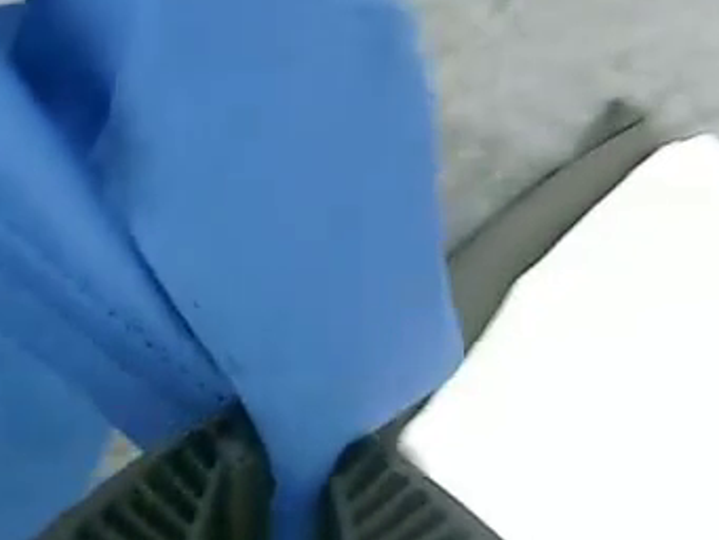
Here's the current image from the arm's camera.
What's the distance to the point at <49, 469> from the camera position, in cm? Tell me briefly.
From the viewpoint of this photo, the point at <49, 469> is 23.3 centimeters away.
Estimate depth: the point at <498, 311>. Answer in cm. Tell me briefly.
In camera coordinates, the point at <498, 311> has a depth of 32.2 centimeters.
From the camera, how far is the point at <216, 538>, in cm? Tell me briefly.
The distance between the lens and the point at <216, 538> is 11.5 centimeters.
